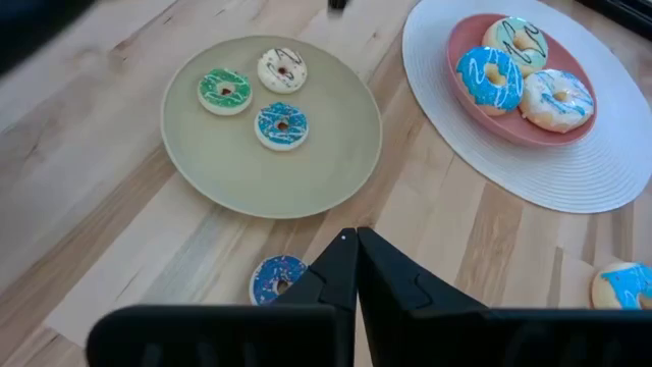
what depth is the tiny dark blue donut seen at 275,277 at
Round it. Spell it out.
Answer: twenty-five centimetres
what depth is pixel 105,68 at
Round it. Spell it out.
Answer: thirty-one centimetres
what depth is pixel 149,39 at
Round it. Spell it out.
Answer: thirty-three centimetres
